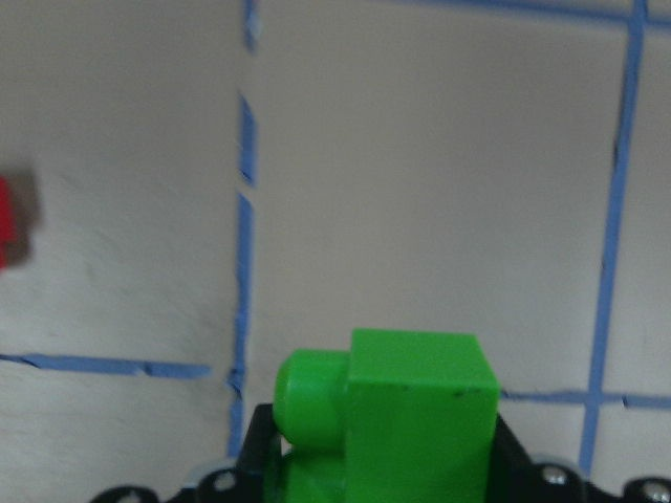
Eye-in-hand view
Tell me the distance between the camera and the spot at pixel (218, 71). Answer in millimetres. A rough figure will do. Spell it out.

two hundred eighty-two millimetres

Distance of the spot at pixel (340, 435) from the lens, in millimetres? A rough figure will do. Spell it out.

one hundred thirty-seven millimetres

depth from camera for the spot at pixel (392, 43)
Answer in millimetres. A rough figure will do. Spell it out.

two hundred eighty-five millimetres

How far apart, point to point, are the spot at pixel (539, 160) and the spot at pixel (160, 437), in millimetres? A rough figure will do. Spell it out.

two hundred ninety-five millimetres

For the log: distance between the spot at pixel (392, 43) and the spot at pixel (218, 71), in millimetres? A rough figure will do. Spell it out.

one hundred three millimetres

